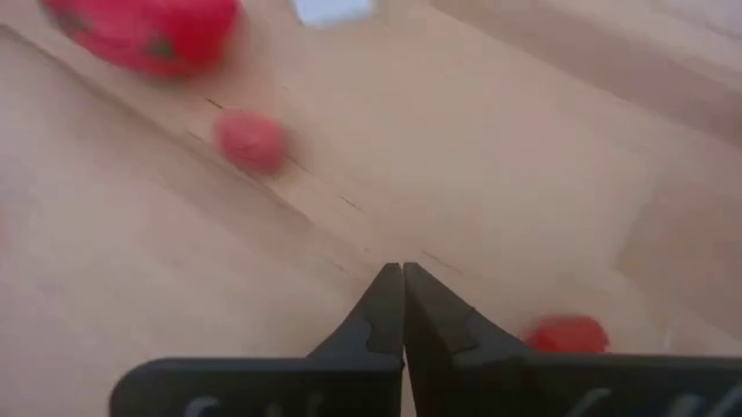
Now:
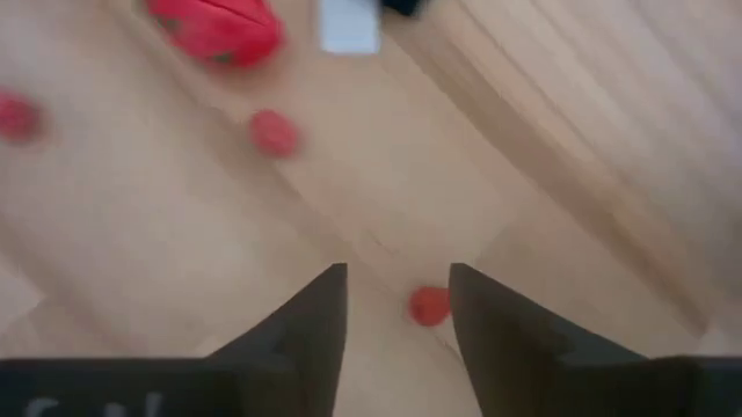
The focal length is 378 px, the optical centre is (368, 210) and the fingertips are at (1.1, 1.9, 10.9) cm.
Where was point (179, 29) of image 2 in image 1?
[93, 28]
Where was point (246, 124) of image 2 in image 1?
[212, 135]
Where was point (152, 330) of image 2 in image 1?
out of view
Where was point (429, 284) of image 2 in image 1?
[554, 314]
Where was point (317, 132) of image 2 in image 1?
[316, 127]
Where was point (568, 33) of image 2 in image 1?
out of view
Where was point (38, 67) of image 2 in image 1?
out of view
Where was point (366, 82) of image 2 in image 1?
[371, 48]
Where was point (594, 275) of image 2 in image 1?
out of view
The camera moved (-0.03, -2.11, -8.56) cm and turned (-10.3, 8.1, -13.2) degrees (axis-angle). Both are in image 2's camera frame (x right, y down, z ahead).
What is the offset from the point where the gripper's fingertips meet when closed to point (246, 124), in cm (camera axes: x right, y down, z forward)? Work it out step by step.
In image 1: (212, 135)
Lens distortion: small
With the camera's turn undone = (212, 135) rotated by (10.3, -8.1, 13.2) degrees = (166, 7)
Disparity in y = 7 − 124 = -117 px
Pixels from centre = 7 − 210 = -203 px
Depth = (focal length × move down − pixels from centre × move ahead) ÷ disparity = (378 × (-2.11) − (-203) × (-8.56)) ÷ (-117) = (-797.58 − 1737.68) ÷ (-117) = -2535.26 ÷ (-117) = 21.7 cm
Right of the camera = (x − centre x) × depth ÷ focal length = (246 − 368) × 21.7 ÷ 378 = -7.0 cm
Down from the camera = (y − centre y) × depth ÷ focal length = (124 − 210) × 21.7 ÷ 378 = -4.9 cm
Offset = (right, down, depth) − fingertips = (-7.0, -4.9, 21.7) − (1.1, 1.9, 10.9) = (-8.1, -6.8, 10.8) cm
Between the fingers? no
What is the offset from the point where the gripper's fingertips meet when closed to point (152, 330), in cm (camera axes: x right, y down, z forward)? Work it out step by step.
In image 1: out of view, so can't triangulate
Depth by eye ≈ 21.4 cm
Right of the camera = (x − centre x) × depth ÷ focal length = (152 − 368) × 21.4 ÷ 378 = -12.2 cm
Down from the camera = (y − centre y) × depth ÷ focal length = (330 − 210) × 21.4 ÷ 378 = 6.8 cm
Offset = (right, down, depth) − fingertips = (-12.2, 6.8, 21.4) − (1.1, 1.9, 10.9) = (-13.3, 4.9, 10.5) cm
Between the fingers? no
